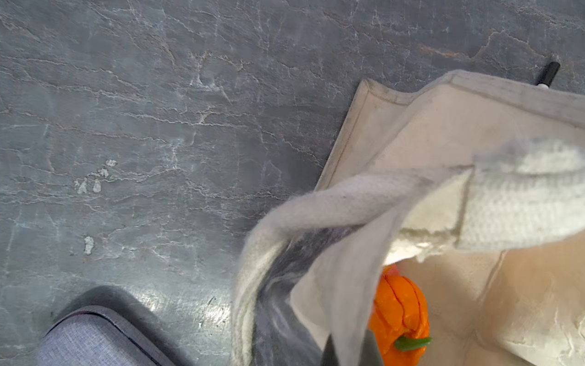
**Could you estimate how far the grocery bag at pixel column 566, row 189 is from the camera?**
Approx. 6.7 centimeters.

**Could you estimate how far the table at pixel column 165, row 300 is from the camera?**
Approx. 31.5 centimeters.

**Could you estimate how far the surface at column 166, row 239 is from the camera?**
Approx. 30.8 centimeters.

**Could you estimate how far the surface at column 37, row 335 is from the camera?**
Approx. 30.2 centimeters.

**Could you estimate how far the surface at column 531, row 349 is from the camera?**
Approx. 24.8 centimeters.

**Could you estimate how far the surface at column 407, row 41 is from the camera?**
Approx. 31.9 centimeters.

